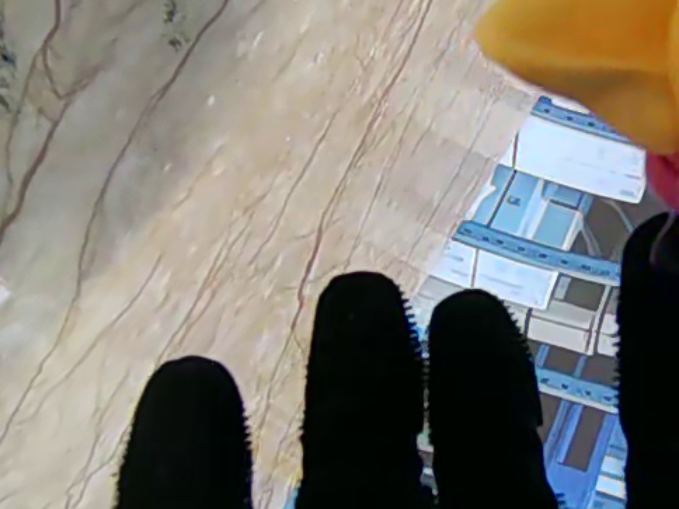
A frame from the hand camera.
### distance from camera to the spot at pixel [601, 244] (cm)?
About 55.1 cm from the camera.

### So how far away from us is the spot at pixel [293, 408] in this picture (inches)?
Approximately 16.6 in.

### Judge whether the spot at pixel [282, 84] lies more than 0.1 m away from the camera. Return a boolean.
True

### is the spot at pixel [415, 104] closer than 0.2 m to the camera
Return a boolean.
False

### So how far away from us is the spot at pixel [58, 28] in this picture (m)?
Somewhere near 0.197 m.

